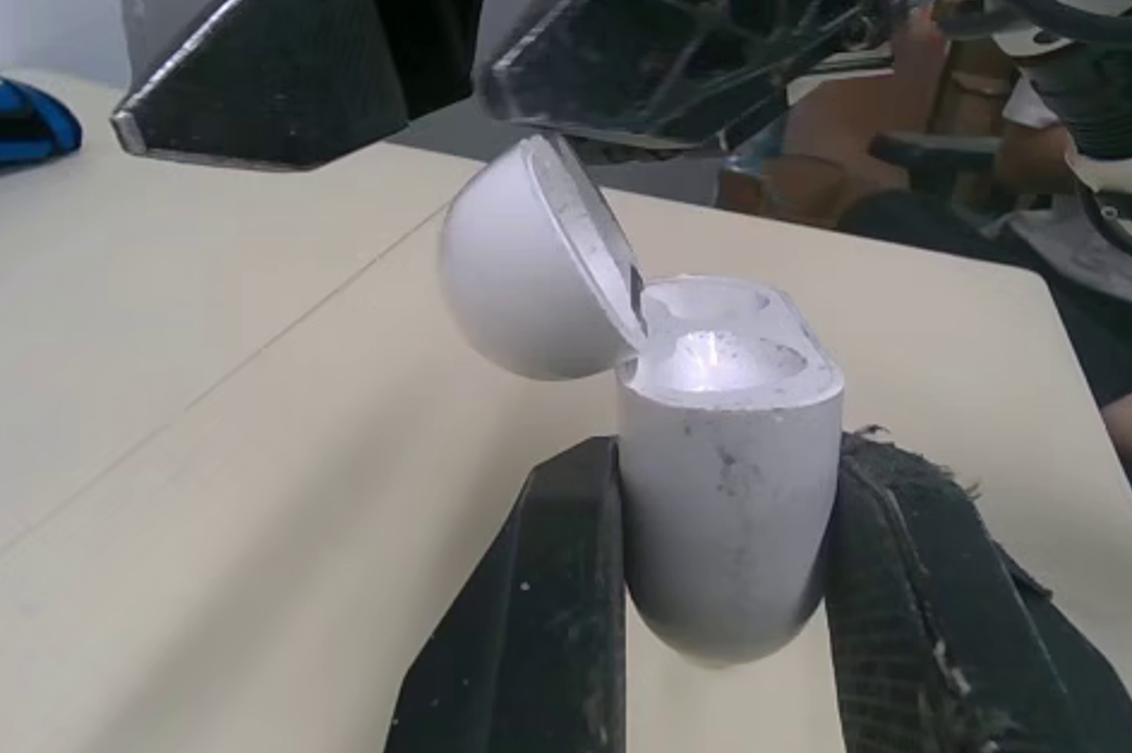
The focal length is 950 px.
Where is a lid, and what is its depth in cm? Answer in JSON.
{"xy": [536, 264], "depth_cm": 8.5}
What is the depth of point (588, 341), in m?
0.088
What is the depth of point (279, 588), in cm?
29.5
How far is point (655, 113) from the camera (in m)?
0.100
